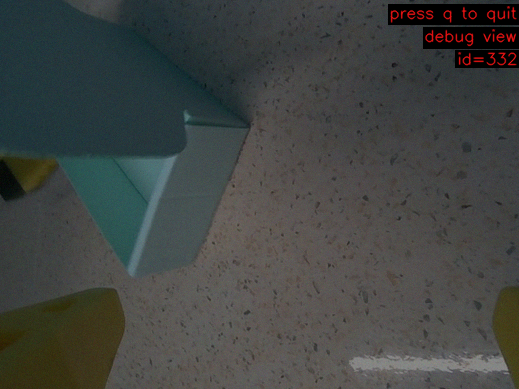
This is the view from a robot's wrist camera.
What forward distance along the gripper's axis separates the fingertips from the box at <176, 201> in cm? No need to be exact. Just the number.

10

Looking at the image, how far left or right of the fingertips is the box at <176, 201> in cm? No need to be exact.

left by 7

